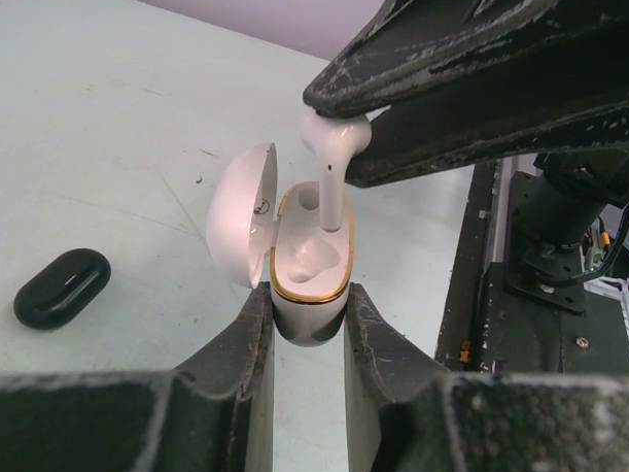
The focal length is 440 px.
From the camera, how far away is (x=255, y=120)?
0.53 metres

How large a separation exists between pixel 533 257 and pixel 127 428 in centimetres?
42.2

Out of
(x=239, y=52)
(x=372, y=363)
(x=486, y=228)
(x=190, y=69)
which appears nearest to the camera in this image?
(x=372, y=363)

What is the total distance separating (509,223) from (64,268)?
393 millimetres

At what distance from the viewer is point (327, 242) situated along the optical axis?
120mm

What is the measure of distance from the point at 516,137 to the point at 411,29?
0.03m

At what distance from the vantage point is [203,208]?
401 mm

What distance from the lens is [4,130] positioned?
0.44 metres

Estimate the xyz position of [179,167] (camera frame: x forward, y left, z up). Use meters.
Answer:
(0.438, 0.132, 0.067)

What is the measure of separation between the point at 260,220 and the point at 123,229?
11.37 inches

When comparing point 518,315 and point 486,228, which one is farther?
point 486,228

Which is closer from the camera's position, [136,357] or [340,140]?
[340,140]

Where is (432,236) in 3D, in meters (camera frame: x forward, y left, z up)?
(0.422, -0.114, -0.001)

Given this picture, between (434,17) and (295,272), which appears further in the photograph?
(295,272)

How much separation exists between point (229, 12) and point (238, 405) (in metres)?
0.79

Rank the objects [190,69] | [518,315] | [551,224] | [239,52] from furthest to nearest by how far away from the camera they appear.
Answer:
[239,52] > [190,69] > [551,224] > [518,315]

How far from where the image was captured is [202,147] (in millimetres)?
467

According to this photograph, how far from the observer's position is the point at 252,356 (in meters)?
0.09

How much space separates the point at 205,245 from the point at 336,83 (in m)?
0.29

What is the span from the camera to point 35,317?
28.0 cm

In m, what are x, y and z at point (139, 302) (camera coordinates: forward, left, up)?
(0.318, 0.125, -0.048)

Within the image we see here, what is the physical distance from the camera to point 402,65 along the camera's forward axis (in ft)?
0.28

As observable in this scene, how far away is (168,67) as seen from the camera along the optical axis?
0.58m
